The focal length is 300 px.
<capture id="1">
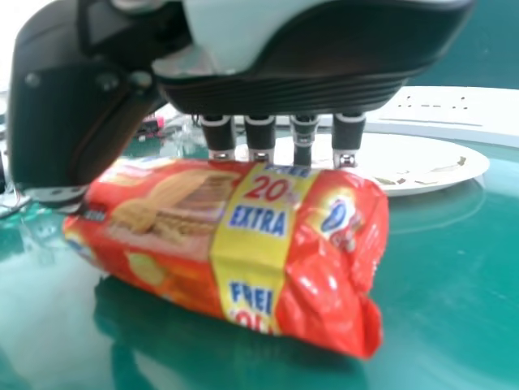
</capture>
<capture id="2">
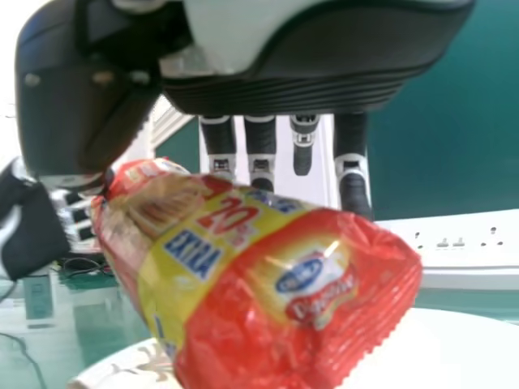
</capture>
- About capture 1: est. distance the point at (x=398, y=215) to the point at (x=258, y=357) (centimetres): 14
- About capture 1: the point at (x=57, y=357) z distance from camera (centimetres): 9
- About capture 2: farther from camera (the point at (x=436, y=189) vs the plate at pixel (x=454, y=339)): point at (x=436, y=189)
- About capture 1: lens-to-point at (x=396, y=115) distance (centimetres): 56
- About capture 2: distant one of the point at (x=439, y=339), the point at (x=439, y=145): point at (x=439, y=145)
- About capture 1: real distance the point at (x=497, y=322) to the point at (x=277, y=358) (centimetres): 8
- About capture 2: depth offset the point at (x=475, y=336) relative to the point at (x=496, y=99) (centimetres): -21
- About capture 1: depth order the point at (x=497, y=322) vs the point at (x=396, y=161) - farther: point at (x=396, y=161)
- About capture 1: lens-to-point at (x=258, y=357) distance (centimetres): 9
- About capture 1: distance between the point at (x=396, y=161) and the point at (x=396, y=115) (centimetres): 27
